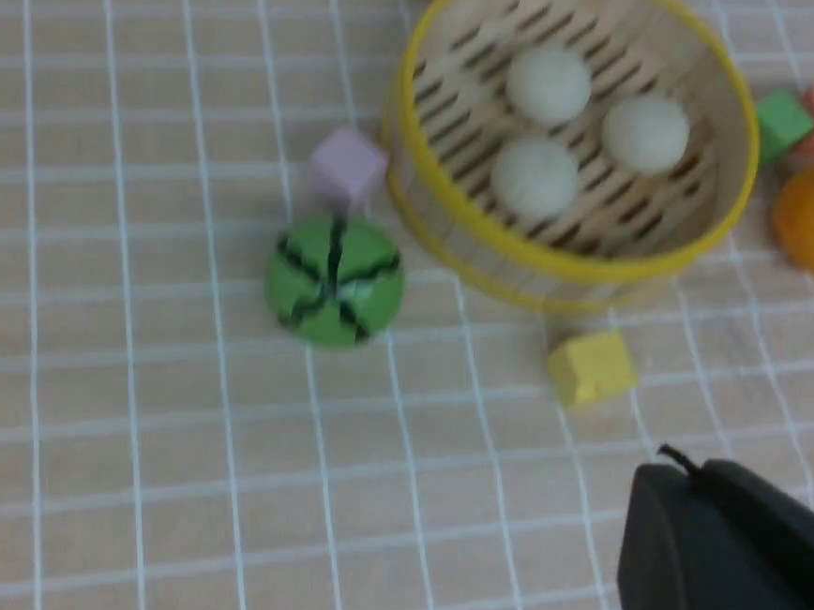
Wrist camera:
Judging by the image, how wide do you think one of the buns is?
approx. 2.0 in
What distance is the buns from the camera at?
approx. 21.0 in
